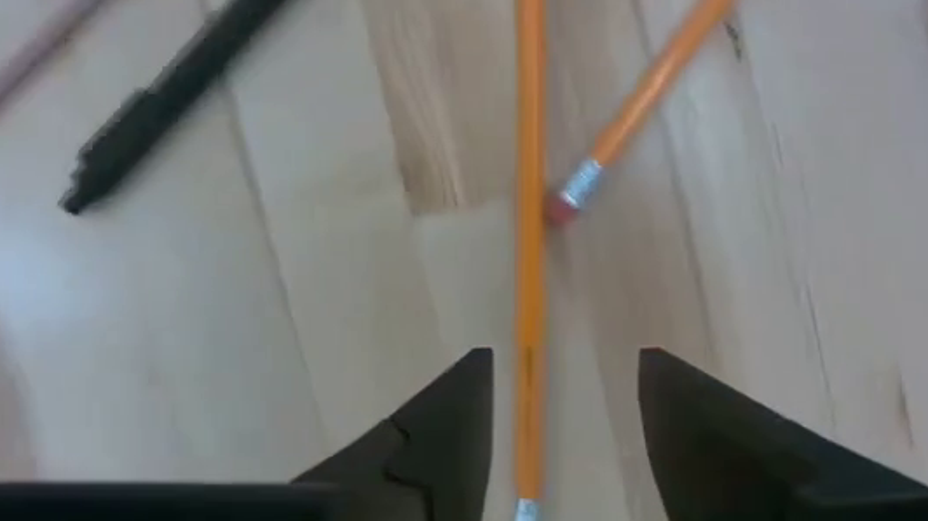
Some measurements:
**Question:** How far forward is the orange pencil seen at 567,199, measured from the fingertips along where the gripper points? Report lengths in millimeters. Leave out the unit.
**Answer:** 66

